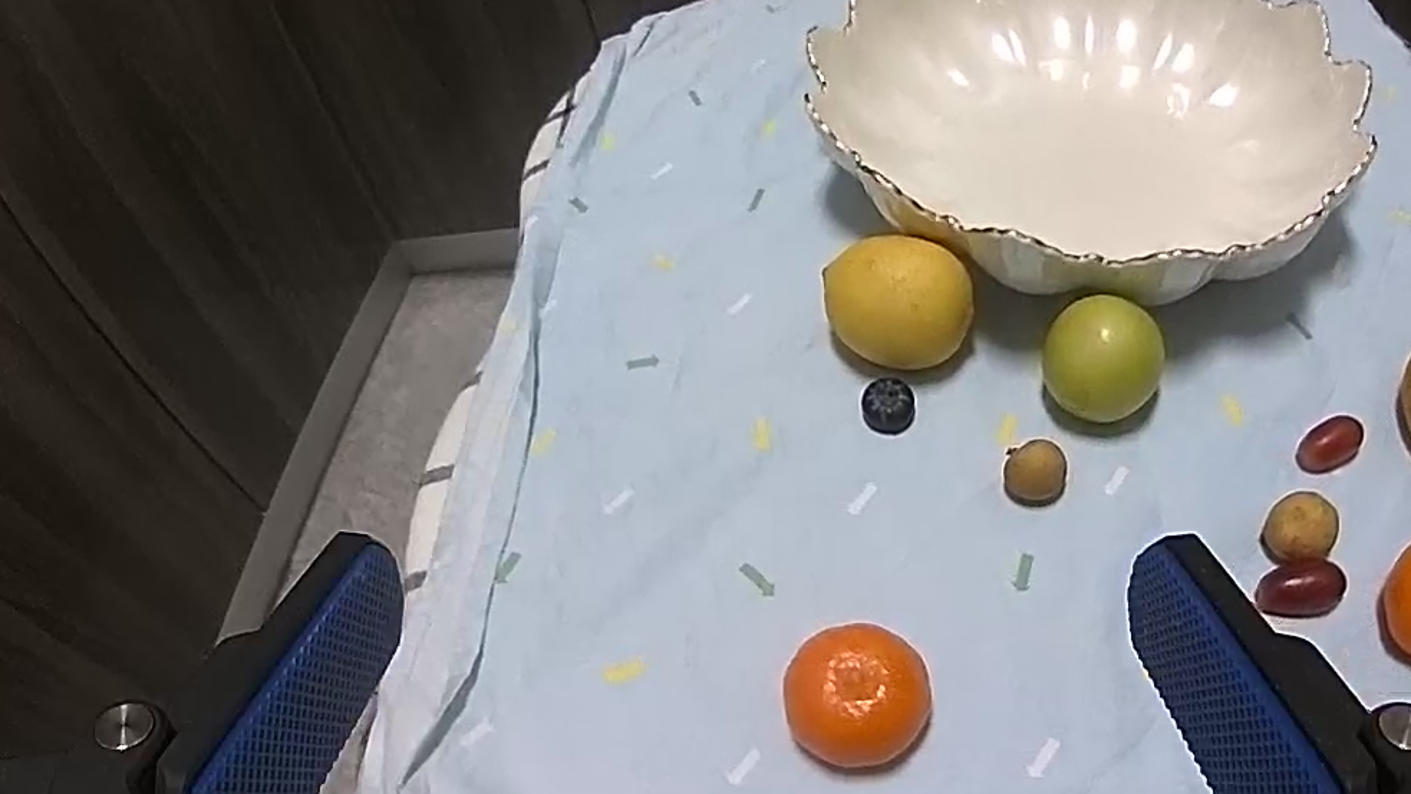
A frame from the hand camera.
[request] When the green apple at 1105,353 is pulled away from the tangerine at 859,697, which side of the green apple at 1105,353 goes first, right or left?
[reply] Right.
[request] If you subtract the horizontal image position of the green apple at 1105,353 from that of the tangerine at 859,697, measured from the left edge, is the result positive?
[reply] No.
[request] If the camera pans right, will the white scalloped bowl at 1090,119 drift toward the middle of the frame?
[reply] Yes.
